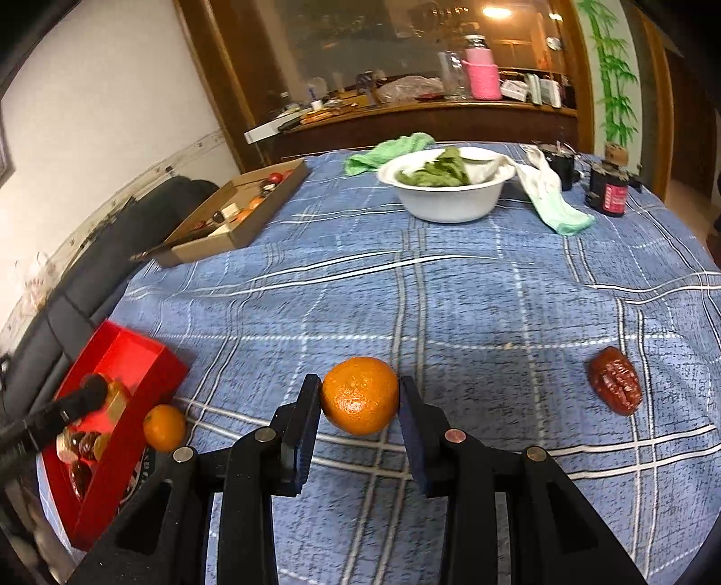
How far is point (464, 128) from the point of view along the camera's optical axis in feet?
1.802

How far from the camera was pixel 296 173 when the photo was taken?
47.4 centimetres

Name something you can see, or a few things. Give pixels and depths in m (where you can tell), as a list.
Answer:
- green cloth [388,151]: 0.433 m
- black sofa [90,270]
- loose orange [165,426]: 0.151 m
- red tray [131,347]: 0.270 m
- pale towel [557,205]: 0.220 m
- blue checked tablecloth [451,306]: 0.187 m

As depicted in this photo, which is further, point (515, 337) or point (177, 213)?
point (177, 213)

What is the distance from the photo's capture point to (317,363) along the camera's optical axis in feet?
0.613

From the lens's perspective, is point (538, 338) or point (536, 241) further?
point (536, 241)

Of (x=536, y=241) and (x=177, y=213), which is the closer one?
(x=536, y=241)

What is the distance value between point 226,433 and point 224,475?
0.387 feet

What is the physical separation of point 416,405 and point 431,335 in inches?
3.47

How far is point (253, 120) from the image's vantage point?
93.9 centimetres

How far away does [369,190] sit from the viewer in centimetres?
38.2

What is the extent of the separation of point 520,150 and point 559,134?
0.793ft

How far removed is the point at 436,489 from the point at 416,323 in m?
0.130

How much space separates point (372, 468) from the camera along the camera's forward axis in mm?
128

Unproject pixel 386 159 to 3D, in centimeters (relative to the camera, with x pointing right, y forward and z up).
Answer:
(5.3, 42.6, 26.2)

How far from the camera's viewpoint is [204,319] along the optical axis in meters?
0.253

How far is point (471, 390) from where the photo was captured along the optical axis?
0.469 ft

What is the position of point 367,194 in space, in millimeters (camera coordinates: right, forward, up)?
(16, 372, 167)
